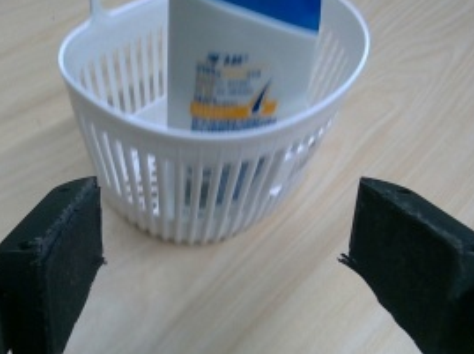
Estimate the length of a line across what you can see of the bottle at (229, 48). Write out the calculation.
True size ≈ 5.8 cm
Edge pixels: (170, 48), (314, 48)
Size in the image = 314 - 170 = 144 px
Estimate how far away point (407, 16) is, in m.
0.408
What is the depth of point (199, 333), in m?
0.199
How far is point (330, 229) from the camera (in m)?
0.242
